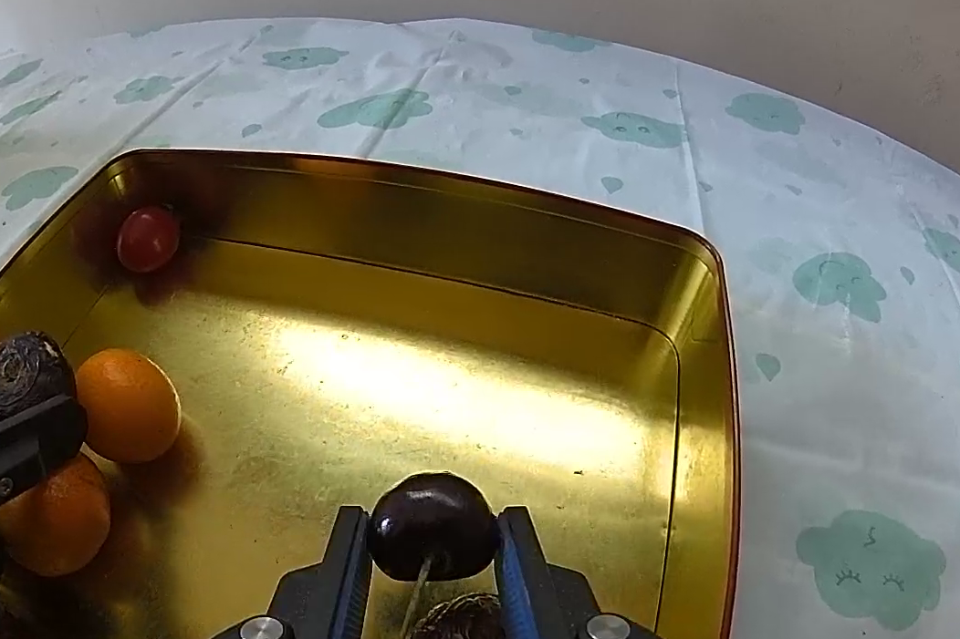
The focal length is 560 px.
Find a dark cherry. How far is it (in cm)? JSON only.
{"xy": [435, 517], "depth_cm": 11.0}
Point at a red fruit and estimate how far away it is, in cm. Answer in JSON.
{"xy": [147, 245], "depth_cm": 21.0}
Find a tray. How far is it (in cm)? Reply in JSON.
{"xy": [349, 327], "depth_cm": 20.2}
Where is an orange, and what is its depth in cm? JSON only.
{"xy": [131, 401], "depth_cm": 15.1}
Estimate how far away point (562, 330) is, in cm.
20.0
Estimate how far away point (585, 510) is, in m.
0.161
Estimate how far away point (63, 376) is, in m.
0.140
